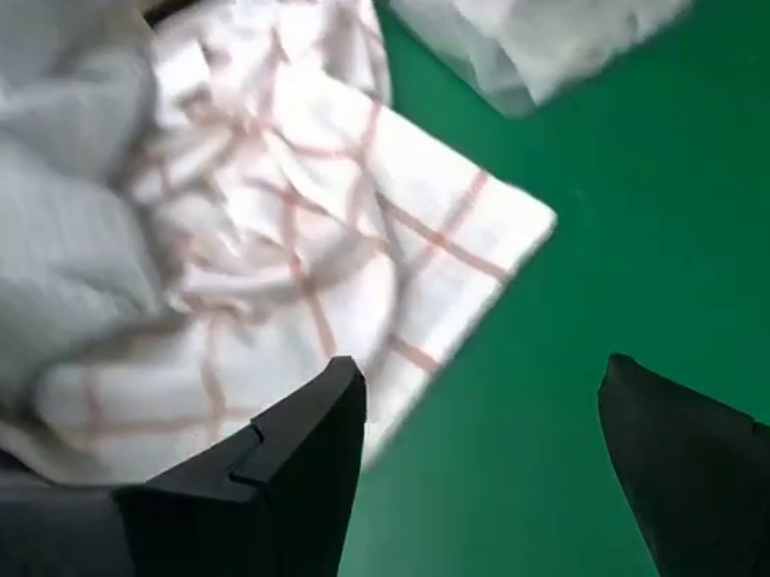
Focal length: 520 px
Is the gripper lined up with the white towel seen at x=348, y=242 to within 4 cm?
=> No
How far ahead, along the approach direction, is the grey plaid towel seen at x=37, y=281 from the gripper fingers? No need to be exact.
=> Still 12 cm.
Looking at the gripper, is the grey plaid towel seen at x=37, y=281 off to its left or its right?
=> Left, I think.
